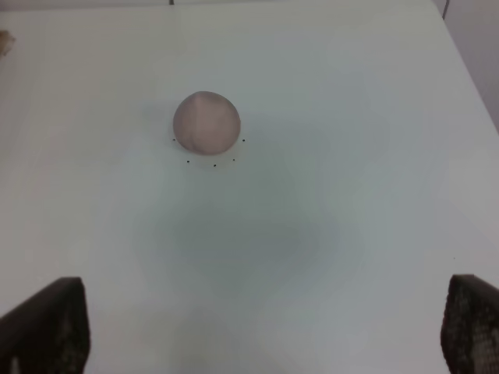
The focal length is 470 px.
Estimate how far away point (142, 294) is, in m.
0.375
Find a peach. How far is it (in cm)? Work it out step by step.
Position in the image: (207, 121)
Edges: (173, 123), (240, 123)
Span in the image = 240 − 173 = 67 px
Actual span ≈ 6.6 cm
Distance from the camera = focal length × actual span ÷ span in the image = 470 × 6.6 ÷ 67 = 46.3 cm
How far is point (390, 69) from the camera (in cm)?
56.5
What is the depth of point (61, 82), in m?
0.548
